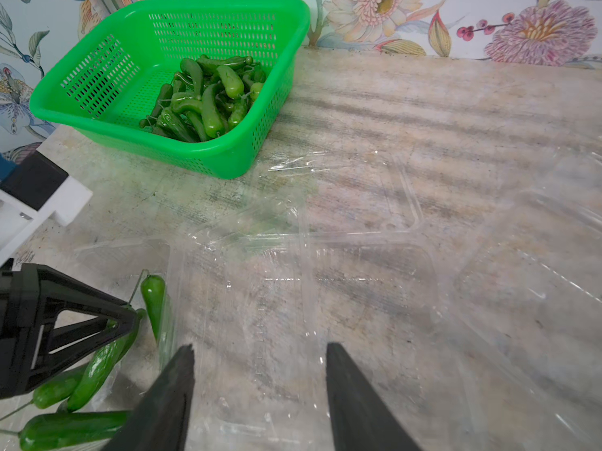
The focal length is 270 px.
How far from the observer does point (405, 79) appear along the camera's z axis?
0.40m

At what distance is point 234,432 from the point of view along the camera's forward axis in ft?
0.77

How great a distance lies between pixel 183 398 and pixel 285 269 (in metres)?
0.21

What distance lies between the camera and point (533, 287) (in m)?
0.27

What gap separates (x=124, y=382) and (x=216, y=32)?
45.9 centimetres

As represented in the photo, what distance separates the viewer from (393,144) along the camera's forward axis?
1.156 feet

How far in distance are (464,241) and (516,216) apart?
2.17 inches

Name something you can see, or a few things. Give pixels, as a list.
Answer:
- clear containers [363, 271]

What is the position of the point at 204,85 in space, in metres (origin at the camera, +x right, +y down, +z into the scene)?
(-0.131, -0.176, 0.339)

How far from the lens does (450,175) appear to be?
1.071 feet

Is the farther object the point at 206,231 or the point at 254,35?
the point at 254,35

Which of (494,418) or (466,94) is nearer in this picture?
(494,418)

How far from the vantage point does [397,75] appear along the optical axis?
40.3 cm

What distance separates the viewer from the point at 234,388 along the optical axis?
247mm

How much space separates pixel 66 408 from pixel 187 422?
0.19m

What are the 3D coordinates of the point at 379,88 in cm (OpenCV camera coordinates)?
(10.8, -18.1, 39.6)

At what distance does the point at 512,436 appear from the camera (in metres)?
0.23

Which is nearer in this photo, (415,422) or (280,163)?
(415,422)
